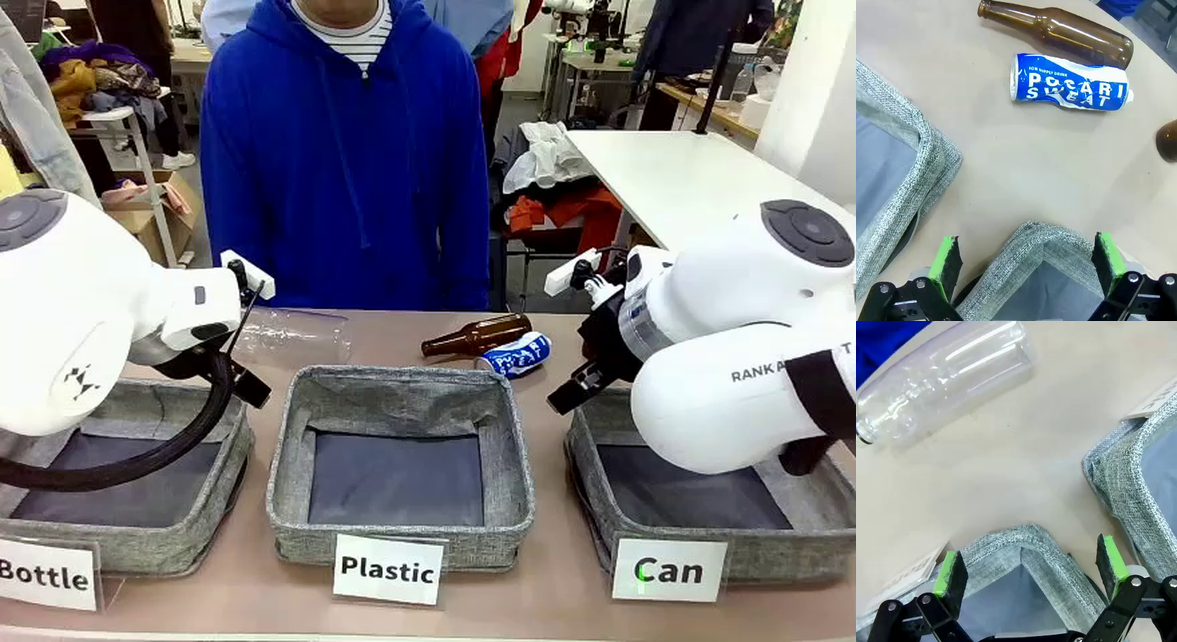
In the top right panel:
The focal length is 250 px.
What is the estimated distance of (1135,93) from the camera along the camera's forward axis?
311 mm

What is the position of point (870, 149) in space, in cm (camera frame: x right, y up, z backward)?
(-16.2, 1.3, -24.9)

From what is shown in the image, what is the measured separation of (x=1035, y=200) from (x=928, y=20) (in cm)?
27.2

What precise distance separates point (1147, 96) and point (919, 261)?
1.155 ft

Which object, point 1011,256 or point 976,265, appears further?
point 976,265

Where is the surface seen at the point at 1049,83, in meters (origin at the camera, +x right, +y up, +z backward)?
(0.033, 0.079, -0.247)

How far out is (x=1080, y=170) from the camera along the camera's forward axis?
27.9 centimetres

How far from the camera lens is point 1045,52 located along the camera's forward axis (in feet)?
0.994

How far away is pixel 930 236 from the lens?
9.66 inches

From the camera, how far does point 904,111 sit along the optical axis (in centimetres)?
15.6

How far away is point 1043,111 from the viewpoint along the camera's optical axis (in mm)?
287

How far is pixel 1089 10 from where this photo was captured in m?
0.330

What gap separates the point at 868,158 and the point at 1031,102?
196 millimetres

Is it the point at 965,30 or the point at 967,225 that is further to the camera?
the point at 965,30

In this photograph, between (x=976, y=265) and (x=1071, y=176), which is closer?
(x=976, y=265)

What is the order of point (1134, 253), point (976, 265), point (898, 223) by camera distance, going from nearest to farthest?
point (898, 223) < point (976, 265) < point (1134, 253)

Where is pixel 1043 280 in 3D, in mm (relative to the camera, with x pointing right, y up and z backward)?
(28, -127, -245)

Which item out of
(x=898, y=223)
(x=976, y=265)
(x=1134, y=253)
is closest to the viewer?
(x=898, y=223)

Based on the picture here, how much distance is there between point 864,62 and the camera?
270 millimetres

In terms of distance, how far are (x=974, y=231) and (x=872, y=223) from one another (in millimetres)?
110

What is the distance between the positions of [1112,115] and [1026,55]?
133mm

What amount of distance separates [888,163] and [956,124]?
8.6 centimetres

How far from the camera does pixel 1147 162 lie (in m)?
0.294
